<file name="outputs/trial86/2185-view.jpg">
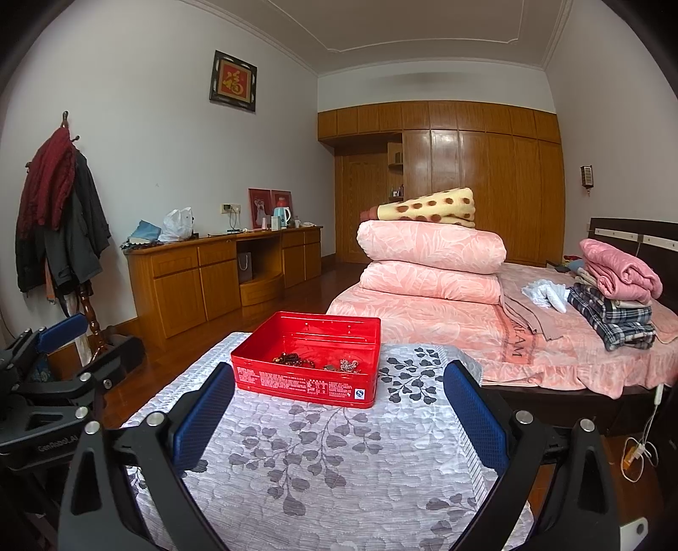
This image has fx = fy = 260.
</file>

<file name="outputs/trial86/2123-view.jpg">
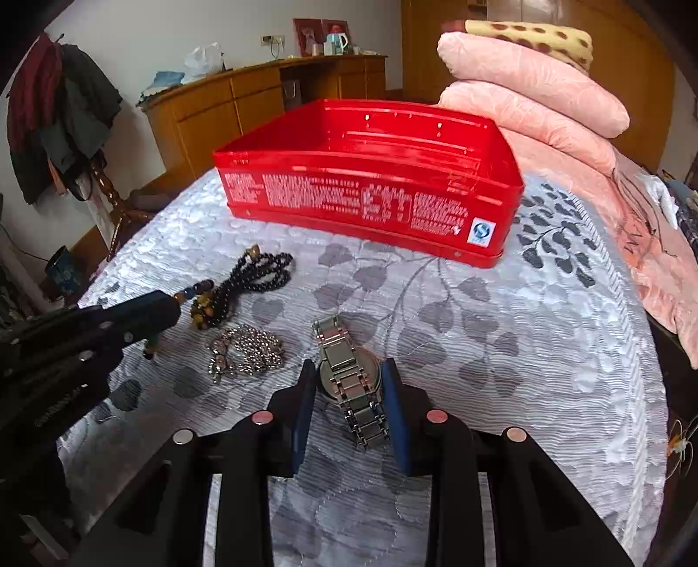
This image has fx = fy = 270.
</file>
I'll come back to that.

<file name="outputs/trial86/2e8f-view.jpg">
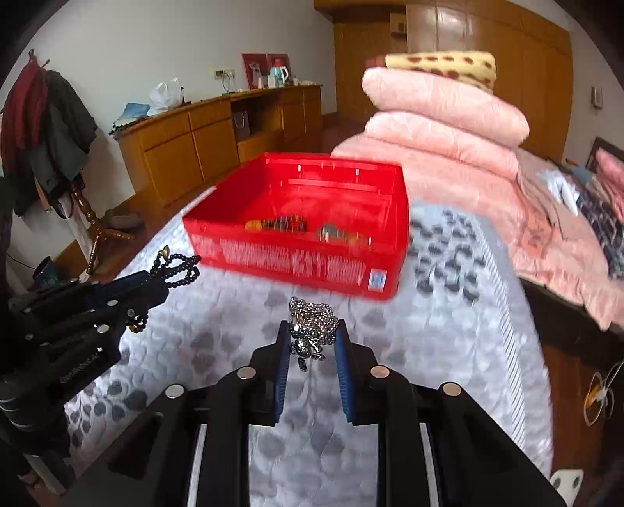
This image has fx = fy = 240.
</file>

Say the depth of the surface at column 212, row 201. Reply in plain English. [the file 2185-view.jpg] The z-distance from the camera to the surface at column 212, row 201 is 2.17 m.
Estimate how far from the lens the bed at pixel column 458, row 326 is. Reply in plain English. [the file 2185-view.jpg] The estimated depth of the bed at pixel column 458, row 326 from the camera is 0.84 m.
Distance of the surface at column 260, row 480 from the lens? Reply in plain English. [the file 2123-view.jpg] Seen from the camera, the surface at column 260, row 480 lies at a depth of 0.05 m.
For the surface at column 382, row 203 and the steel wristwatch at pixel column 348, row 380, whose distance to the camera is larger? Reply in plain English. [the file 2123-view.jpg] Between the surface at column 382, row 203 and the steel wristwatch at pixel column 348, row 380, the object deeper in the scene is the surface at column 382, row 203.
